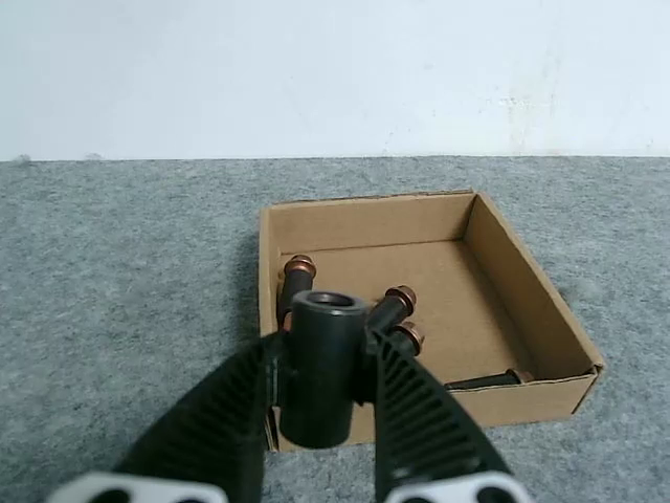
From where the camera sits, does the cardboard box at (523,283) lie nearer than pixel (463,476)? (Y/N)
N.
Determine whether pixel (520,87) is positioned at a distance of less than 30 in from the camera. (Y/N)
Y.
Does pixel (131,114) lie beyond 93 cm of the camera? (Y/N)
N.
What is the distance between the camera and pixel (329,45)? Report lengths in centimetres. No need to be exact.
40 cm.
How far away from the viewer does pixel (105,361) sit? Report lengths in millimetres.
255 mm.
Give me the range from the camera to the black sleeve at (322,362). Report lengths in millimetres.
116 mm.
